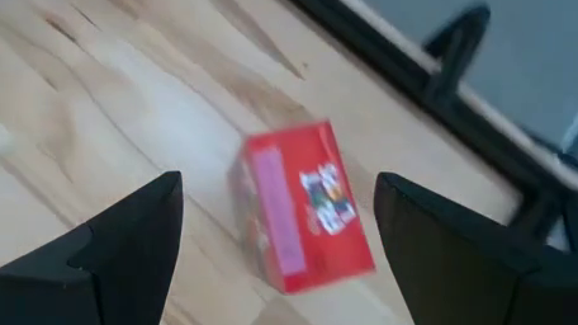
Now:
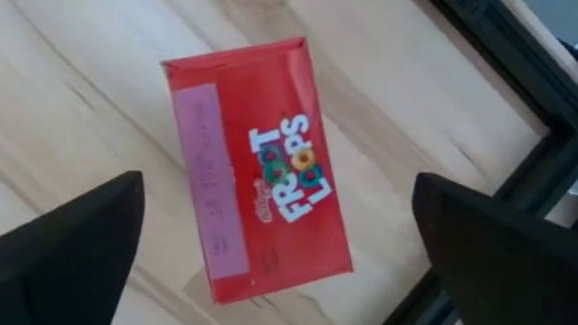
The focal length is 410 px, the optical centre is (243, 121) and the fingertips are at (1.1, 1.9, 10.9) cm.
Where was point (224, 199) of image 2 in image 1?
[287, 219]
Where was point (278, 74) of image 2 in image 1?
[314, 139]
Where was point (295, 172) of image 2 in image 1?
[331, 200]
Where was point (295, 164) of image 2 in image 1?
[331, 195]
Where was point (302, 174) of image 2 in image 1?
[335, 202]
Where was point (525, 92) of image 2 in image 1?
[496, 165]
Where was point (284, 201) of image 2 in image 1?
[326, 220]
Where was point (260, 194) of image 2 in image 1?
[310, 216]
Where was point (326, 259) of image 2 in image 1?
[356, 263]
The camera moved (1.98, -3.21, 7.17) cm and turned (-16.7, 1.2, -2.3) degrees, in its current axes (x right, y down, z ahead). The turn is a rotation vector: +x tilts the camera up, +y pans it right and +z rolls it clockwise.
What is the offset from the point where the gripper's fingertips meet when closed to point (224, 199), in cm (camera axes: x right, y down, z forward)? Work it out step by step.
Match in image 1: (287, 219)
Lens distortion: small
Without the rotation = (287, 219) rotated by (16.7, -1.2, 2.3) degrees = (276, 99)
Shift in y = 99 - 199 = -100 px
Pixels from centre = 99 - 121 = -22 px
Depth = (focal length × move down - pixels from centre × move ahead) / shift = (410 × (-3.21) - (-22) × 7.17) / (-100) = (-1316.1 - (-157.74)) / (-100) = -1158.36 / (-100) = 11.6 cm
Right of the camera = (x - centre x) × depth / focal length = (224 - 243) × 11.6 / 410 = -0.5 cm
Down from the camera = (y - centre y) × depth / focal length = (199 - 121) × 11.6 / 410 = 2.2 cm
Offset = (right, down, depth) - fingertips = (-0.5, 2.2, 11.6) - (1.1, 1.9, 10.9) = (-1.6, 0.3, 0.7) cm
Is that point where the fingertips would close? maybe
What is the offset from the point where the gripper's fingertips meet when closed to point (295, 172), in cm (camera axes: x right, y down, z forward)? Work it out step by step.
Match in image 1: (331, 200)
Lens distortion: small
Without the rotation = (331, 200) rotated by (16.7, -1.2, 2.3) degrees = (320, 83)
Shift in y = 83 - 172 = -89 px
Pixels from centre = 83 - 121 = -38 px
Depth = (focal length × move down - pixels from centre × move ahead) / shift = (410 × (-3.21) - (-38) × 7.17) / (-89) = (-1316.1 - (-272.46)) / (-89) = -1043.64 / (-89) = 11.7 cm
Right of the camera = (x - centre x) × depth / focal length = (295 - 243) × 11.7 / 410 = 1.5 cm
Down from the camera = (y - centre y) × depth / focal length = (172 - 121) × 11.7 / 410 = 1.5 cm
Offset = (right, down, depth) - fingertips = (1.5, 1.5, 11.7) - (1.1, 1.9, 10.9) = (0.4, -0.4, 0.8) cm
Is that point where the fingertips would close? maybe
